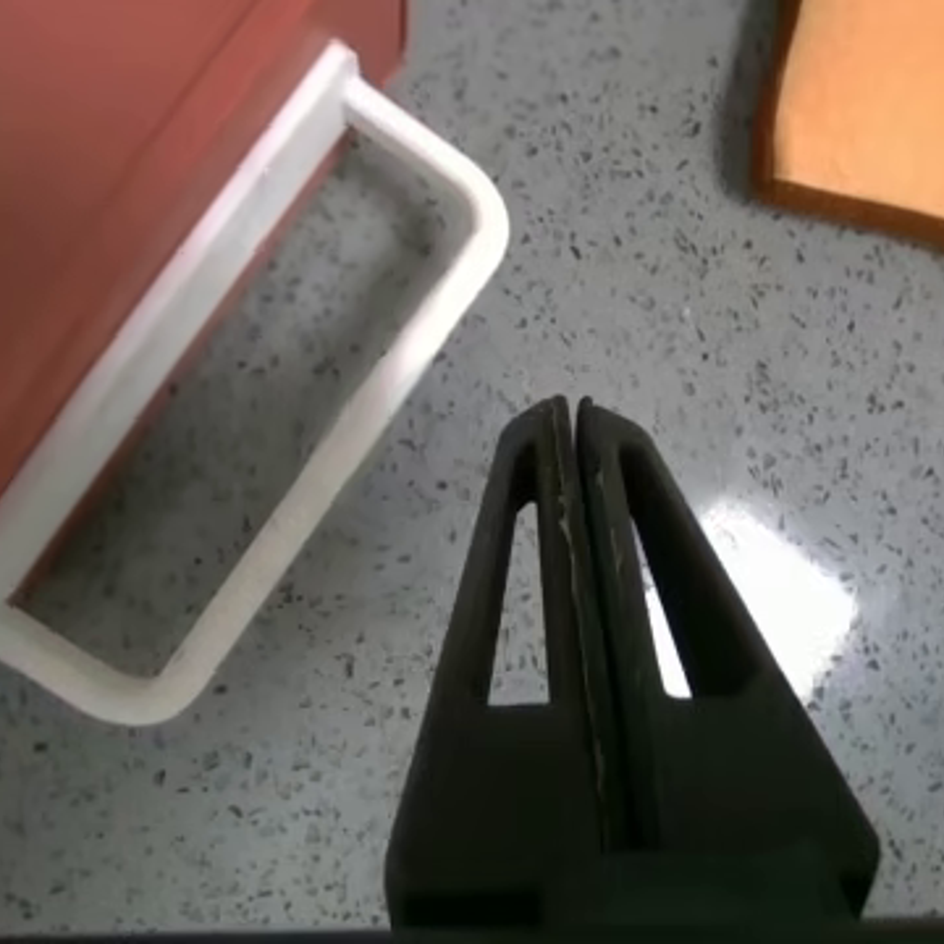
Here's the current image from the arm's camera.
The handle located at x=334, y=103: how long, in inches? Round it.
It comes to about 6 inches.
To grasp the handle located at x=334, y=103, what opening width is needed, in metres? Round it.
The handle located at x=334, y=103: about 0.05 metres.
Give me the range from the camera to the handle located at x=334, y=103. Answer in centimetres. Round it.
About 18 centimetres from the camera.
